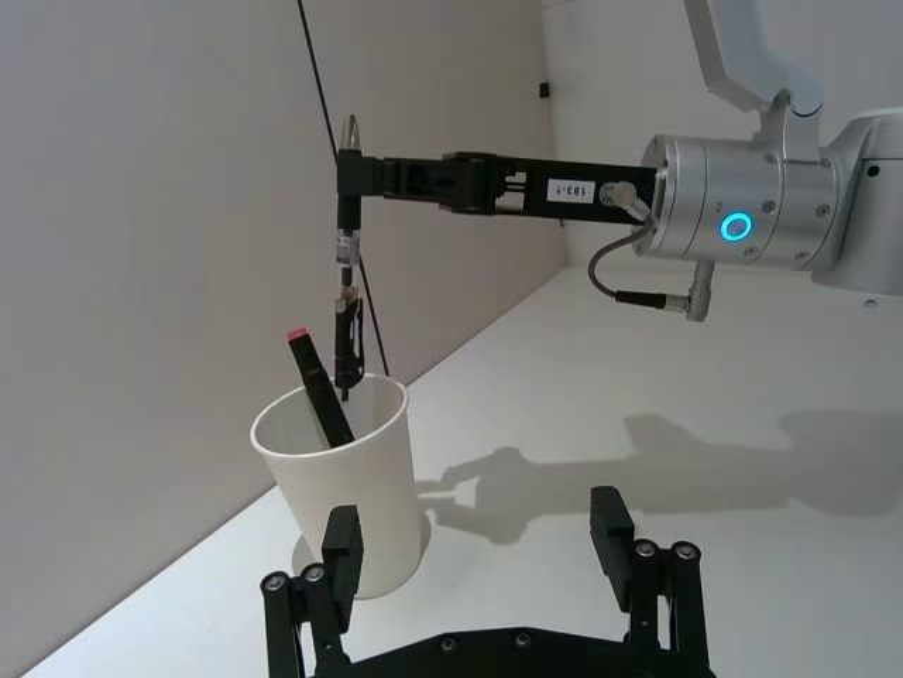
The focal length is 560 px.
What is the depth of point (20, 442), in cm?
30.6
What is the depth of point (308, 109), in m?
0.442
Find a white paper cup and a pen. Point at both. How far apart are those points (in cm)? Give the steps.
White paper cup: at (368, 472), depth ≈ 28.8 cm
Pen: at (318, 387), depth ≈ 33.0 cm
Gap in the image plane ≈ 5.4 cm
Depth gap = 33.0 - 28.8 = 4.2 cm
Straight-line distance = √(gap in the image plane² + depth gap²) = √(5.4² + 4.2²) = 6.8 cm
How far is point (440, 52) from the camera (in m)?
0.559
